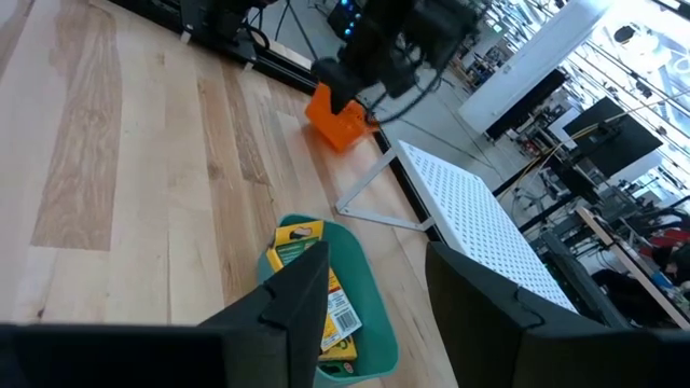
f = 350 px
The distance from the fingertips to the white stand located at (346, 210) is forty-one centimetres.
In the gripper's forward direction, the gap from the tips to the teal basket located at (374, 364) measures fifteen centimetres.
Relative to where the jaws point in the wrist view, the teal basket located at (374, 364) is twenty centimetres down.
